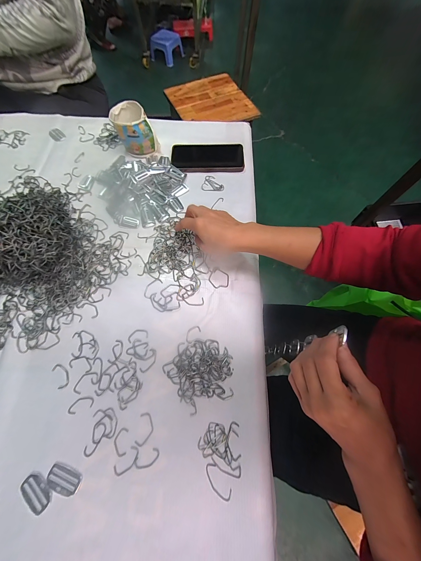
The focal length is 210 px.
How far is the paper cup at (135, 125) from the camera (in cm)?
48.9
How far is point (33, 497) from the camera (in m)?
0.280
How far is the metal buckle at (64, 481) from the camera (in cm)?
29.1
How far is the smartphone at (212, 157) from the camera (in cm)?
50.4
